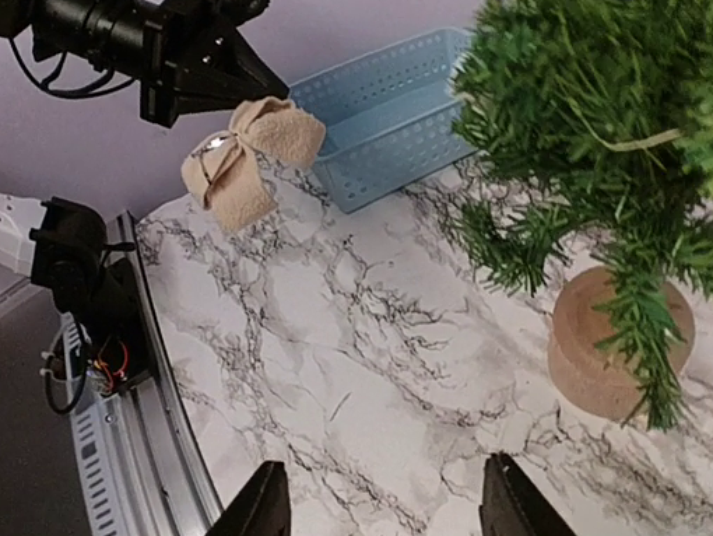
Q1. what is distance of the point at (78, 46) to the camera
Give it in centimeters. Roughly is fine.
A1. 28 cm

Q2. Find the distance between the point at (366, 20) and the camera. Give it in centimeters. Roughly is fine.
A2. 67 cm

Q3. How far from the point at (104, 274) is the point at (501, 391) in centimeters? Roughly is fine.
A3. 39 cm

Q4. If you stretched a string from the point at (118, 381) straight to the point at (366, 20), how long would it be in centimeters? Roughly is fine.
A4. 60 cm

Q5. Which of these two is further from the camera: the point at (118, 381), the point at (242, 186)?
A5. The point at (118, 381)

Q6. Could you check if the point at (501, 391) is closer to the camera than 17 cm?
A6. No

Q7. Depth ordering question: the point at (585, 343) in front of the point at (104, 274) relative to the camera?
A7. Yes

